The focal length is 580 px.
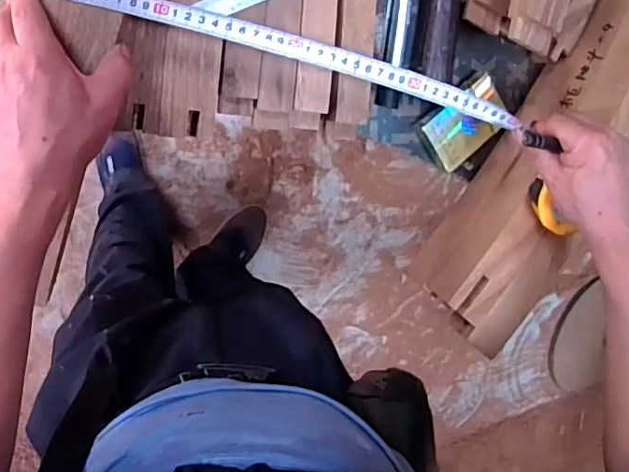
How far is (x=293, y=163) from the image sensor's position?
4.161ft

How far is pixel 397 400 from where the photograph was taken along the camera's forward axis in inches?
21.09

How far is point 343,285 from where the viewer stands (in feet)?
4.553

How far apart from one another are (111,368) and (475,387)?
1257 mm

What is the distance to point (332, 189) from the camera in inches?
51.71

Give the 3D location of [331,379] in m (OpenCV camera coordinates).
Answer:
(0.022, 0.141, 0.558)

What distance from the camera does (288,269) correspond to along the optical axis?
1.329m

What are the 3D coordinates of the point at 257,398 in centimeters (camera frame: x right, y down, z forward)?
(-3.6, 12.0, 41.4)

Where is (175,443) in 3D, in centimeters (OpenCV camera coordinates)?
(-8.5, 14.2, 36.3)

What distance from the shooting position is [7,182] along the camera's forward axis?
31.4 centimetres

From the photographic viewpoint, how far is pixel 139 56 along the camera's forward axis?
42.8 cm

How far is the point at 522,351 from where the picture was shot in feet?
5.115

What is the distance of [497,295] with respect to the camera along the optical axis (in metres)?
0.529
